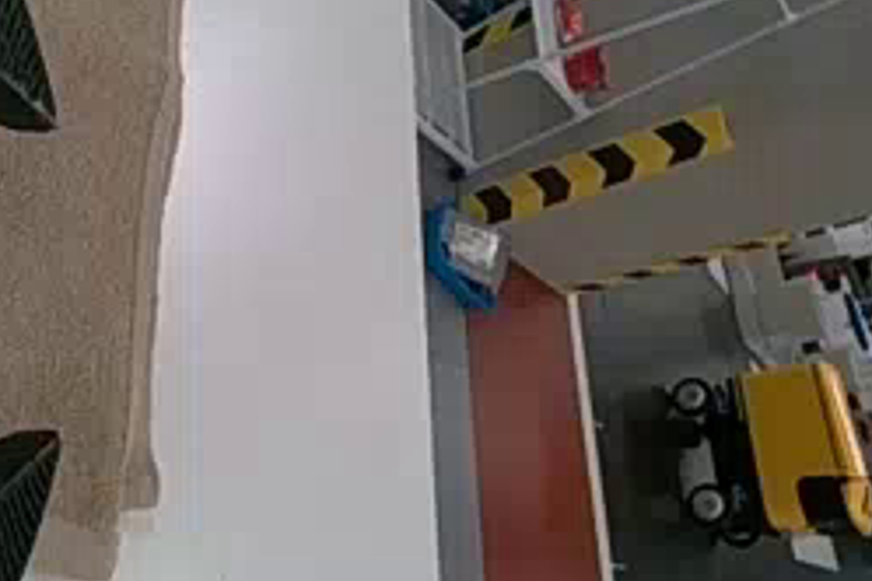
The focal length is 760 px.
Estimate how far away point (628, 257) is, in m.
2.66
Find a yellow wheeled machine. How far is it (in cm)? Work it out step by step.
Location: (775, 474)
Endpoints: (763, 372), (782, 532)
Size in pixels = √((782 − 763)² + (532 − 372)²) = 161 px
True size ≈ 72.6 cm
Depth = focal length × true size / size in pixels = 760 × 72.6 / 161 = 342.7 cm
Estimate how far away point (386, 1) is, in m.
0.55
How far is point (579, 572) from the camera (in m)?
2.51
